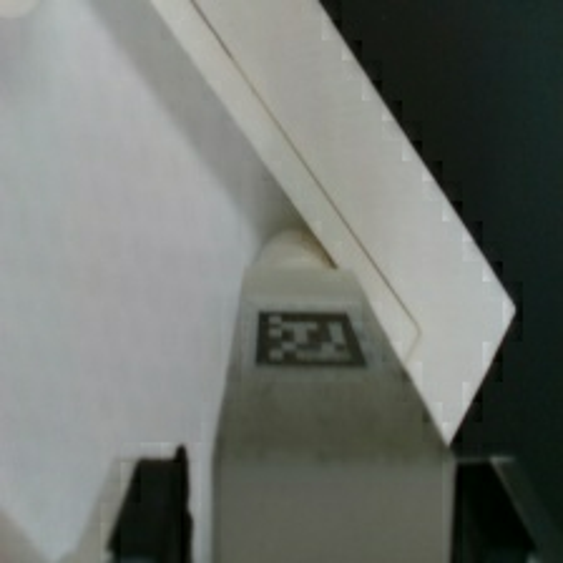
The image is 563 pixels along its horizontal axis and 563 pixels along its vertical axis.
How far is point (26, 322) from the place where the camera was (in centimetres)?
13.8

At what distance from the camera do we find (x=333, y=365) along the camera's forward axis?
70 mm

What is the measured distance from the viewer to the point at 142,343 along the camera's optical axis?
0.14 meters

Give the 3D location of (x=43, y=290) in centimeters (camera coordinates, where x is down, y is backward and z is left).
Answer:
(0.3, -13.7, 8.3)

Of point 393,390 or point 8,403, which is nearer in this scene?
point 393,390

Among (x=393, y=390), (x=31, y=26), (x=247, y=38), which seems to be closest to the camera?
(x=393, y=390)

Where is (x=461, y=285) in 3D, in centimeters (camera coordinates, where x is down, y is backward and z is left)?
(0.1, -11.4, -5.0)

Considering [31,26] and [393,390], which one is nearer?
[393,390]

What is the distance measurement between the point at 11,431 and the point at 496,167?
0.587ft

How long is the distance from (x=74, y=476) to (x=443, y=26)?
15.7cm

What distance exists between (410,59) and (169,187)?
0.274 ft

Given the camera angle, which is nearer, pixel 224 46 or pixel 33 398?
pixel 224 46

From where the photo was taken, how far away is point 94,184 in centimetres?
13.2

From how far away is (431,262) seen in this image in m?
0.11

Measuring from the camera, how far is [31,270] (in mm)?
136

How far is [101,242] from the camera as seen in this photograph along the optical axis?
5.31 inches

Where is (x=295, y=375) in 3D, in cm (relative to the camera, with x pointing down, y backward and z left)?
(0.9, -6.7, -0.2)

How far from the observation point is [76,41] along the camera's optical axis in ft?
0.41

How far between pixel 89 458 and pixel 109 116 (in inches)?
2.75

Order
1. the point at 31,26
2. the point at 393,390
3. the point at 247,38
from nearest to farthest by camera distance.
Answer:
the point at 393,390 < the point at 247,38 < the point at 31,26

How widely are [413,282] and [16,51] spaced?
130mm

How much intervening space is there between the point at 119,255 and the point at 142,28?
4.3 cm

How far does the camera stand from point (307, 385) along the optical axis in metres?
0.06
